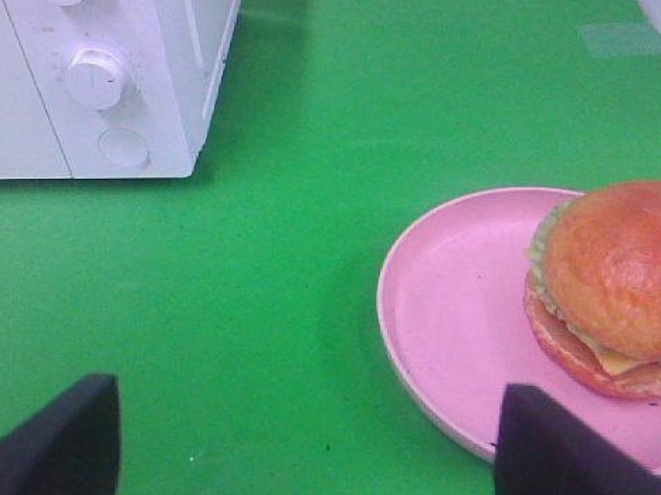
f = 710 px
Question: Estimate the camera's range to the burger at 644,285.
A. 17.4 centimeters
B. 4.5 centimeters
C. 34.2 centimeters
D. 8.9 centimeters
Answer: C

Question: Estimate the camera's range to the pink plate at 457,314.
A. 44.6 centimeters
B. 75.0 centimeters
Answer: A

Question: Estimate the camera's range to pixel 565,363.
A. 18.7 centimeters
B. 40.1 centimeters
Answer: B

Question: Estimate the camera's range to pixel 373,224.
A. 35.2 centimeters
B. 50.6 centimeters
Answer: B

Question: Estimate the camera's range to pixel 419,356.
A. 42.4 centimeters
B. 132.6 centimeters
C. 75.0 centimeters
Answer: A

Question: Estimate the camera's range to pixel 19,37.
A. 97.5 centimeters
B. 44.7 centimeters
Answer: B

